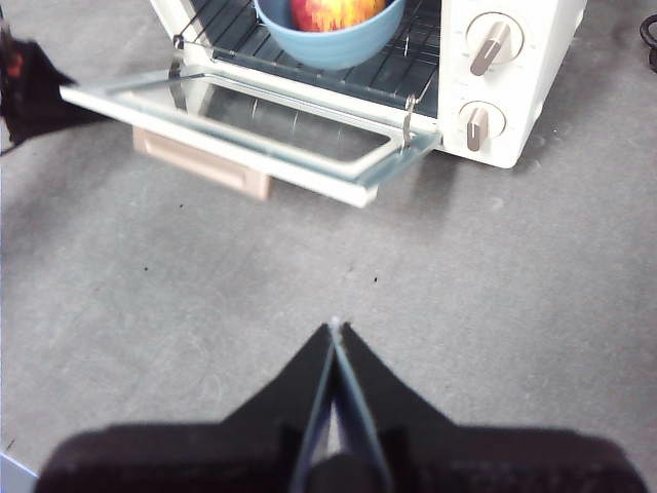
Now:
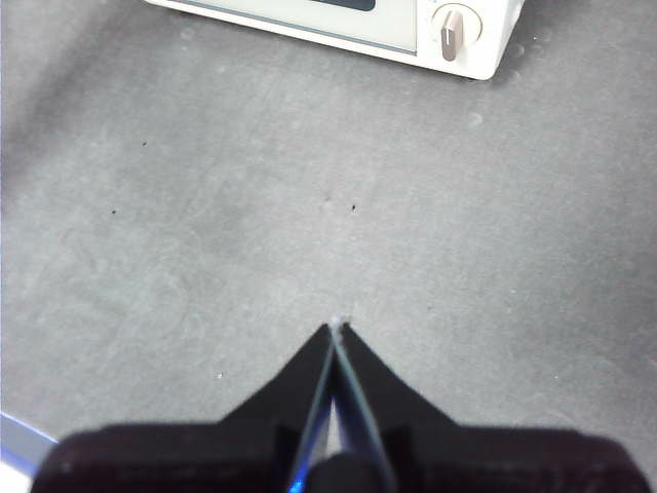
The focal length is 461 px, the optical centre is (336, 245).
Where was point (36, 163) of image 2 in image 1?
[77, 217]
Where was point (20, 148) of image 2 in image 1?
[63, 202]
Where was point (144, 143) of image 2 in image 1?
[181, 205]
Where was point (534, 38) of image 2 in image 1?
[554, 131]
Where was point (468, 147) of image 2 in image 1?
[489, 229]
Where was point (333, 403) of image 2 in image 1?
on the gripper
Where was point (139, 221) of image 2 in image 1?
[169, 279]
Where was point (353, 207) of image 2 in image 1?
[375, 280]
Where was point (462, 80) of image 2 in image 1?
[485, 167]
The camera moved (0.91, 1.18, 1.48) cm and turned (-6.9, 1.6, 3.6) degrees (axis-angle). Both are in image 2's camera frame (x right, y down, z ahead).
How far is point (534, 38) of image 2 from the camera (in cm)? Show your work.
Match in image 1: (554, 131)
Lens distortion: small
Without the rotation = (554, 131) rotated by (6.9, -1.6, -3.6) degrees = (537, 58)
Shift in y = 58 - 38 = 20 px
Pixels from centre = 58 - 245 = -187 px
Depth = (focal length * move down - pixels from centre * move ahead) / shift = (461 * 1.18 - (-187) * 1.48) / 20 = (543.98 - (-276.76)) / 20 = 820.74 / 20 = 41.0 cm
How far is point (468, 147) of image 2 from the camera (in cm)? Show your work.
Match in image 1: (489, 229)
Lens distortion: small
Without the rotation = (489, 229) rotated by (6.9, -1.6, -3.6) degrees = (474, 164)
Shift in y = 164 - 147 = 17 px
Pixels from centre = 164 - 245 = -81 px
Depth = (focal length * move down - pixels from centre * move ahead) / shift = (461 * 1.18 - (-81) * 1.48) / 17 = (543.98 - (-119.88)) / 17 = 663.86 / 17 = 39.1 cm
